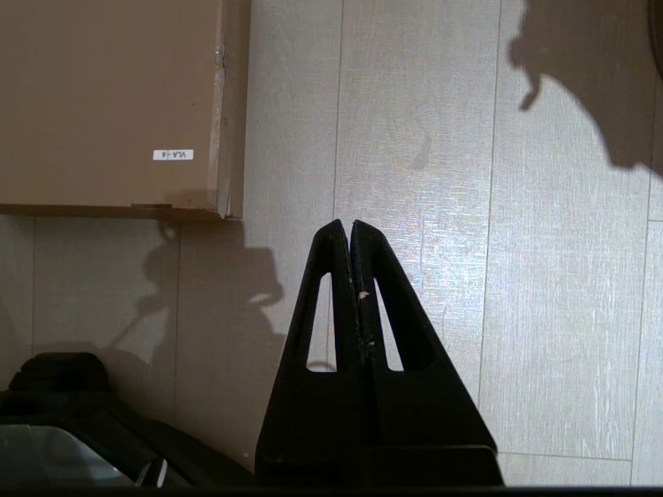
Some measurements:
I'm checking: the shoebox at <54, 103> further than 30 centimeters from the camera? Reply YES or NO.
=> YES
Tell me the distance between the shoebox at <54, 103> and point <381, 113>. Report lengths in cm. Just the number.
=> 37.5
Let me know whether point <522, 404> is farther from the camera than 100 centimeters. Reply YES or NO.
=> NO
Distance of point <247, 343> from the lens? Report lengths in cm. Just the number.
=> 59.7
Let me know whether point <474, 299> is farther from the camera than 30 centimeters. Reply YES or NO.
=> YES
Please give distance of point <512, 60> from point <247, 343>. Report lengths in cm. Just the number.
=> 51.7
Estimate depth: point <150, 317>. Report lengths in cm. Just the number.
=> 59.2
